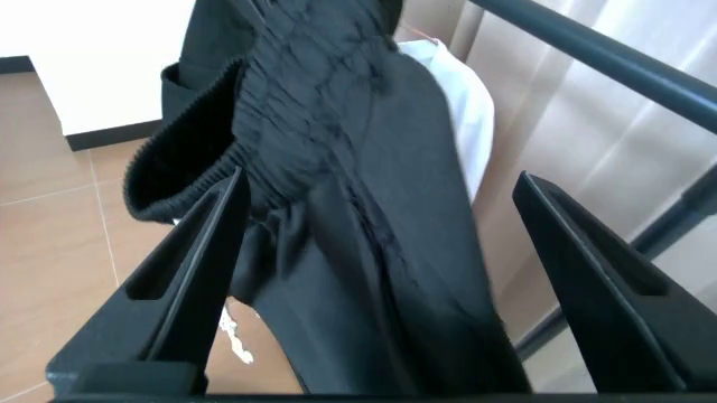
[request] Estimate how far from the lens the spot at [100, 172] is. Use centimetres.
[reply] About 154.9 cm.
[request] Guess how far the spot at [160, 55] is from the lens. Use centimetres.
[reply] About 154.1 cm.
[request] Give me the depth of the spot at [163, 31]. Use centimetres.
[reply] About 148.2 cm.
[request] how much further is the spot at [31, 341] than the spot at [680, 82] from the cam
Use centimetres.
[reply] About 82.1 cm.
[request] Give an estimate of the distance between the spot at [557, 115] and the spot at [31, 341]. Use centimetres.
[reply] About 146.7 cm.
[request] Is it more than 30 cm from the camera to the spot at [557, 115]?
[reply] Yep.
[request] Distance of the spot at [163, 31] relative to the spot at [160, 55], in centimetres?
[reply] About 10.3 cm.
